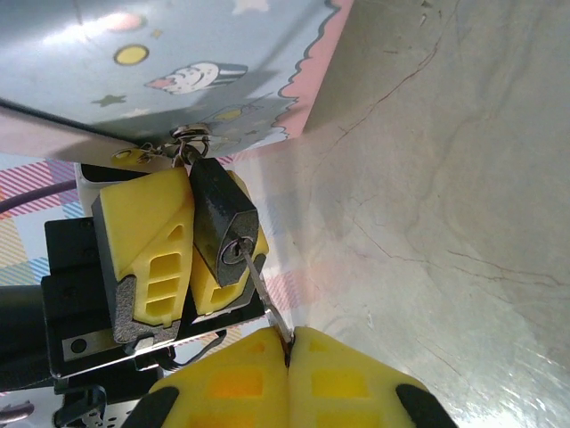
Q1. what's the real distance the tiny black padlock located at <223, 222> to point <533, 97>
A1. 7.4 cm.

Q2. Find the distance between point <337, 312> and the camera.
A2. 22.6 cm.

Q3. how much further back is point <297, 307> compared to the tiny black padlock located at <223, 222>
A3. 27.9 cm.

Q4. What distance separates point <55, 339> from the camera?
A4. 14.4 cm.

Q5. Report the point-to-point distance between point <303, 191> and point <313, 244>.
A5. 3.8 cm.

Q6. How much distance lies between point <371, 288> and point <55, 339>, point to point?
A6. 13.6 cm.

